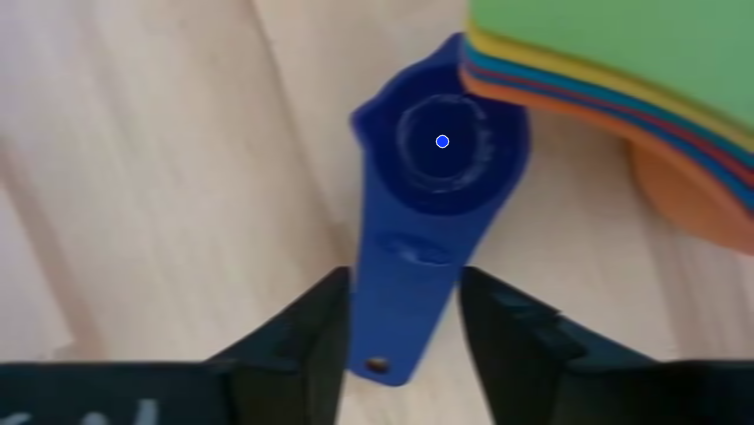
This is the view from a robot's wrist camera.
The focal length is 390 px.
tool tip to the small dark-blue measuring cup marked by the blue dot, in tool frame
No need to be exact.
12 millimeters right, 34 millimeters up and 32 millimeters forward to reach the small dark-blue measuring cup marked by the blue dot.
